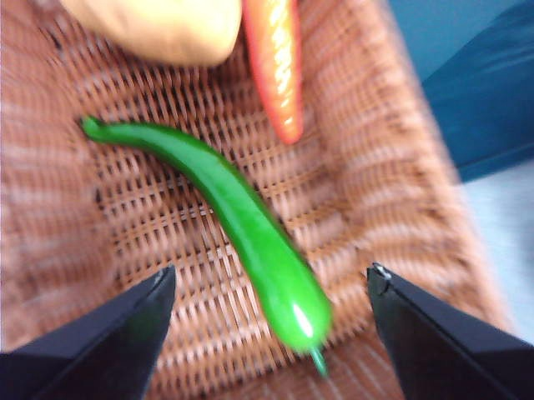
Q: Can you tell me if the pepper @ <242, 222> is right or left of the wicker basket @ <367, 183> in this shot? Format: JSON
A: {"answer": "left"}
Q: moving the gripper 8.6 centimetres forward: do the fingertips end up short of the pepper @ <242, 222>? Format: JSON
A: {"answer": false}
